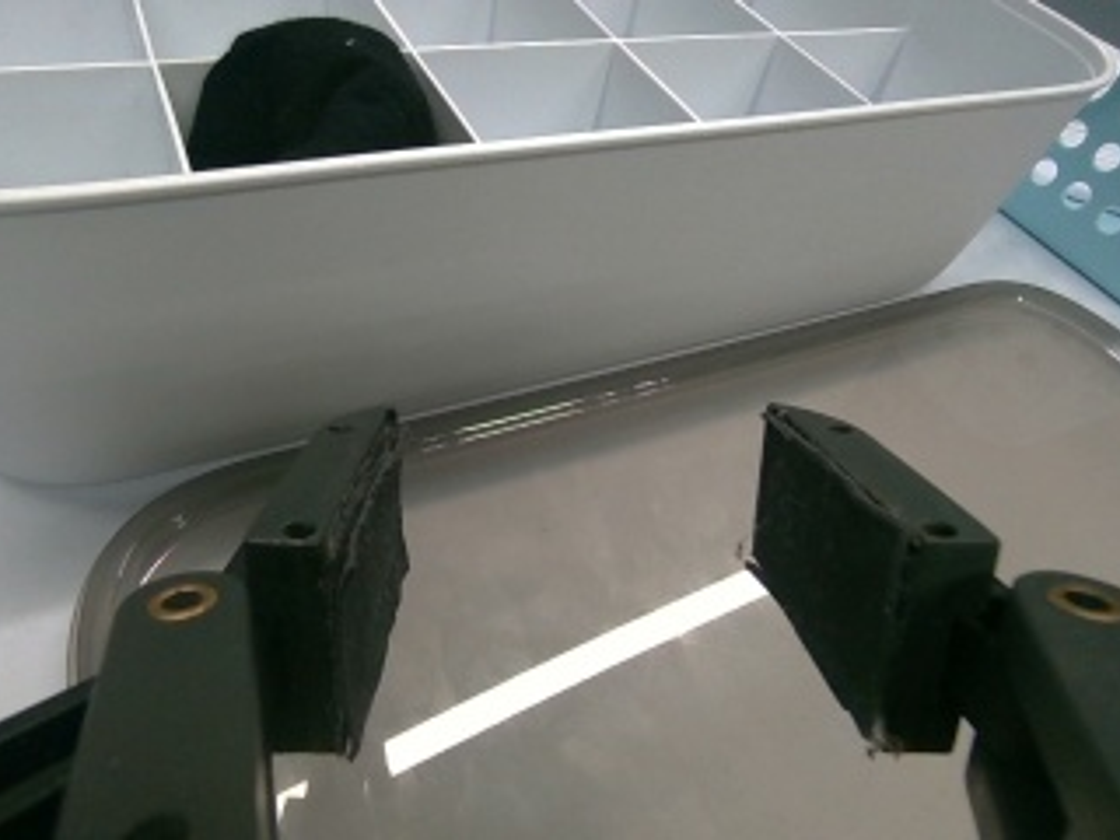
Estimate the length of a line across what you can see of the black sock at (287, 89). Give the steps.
Physical span ≈ 5.0 cm
Edge pixels: (202, 99), (415, 76)
Span in the image = sqrt((415 - 202)^2 + (99 - 76)^2) = 214 px
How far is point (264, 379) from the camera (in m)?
0.15
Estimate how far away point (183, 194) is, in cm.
11.1
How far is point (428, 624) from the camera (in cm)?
15.3
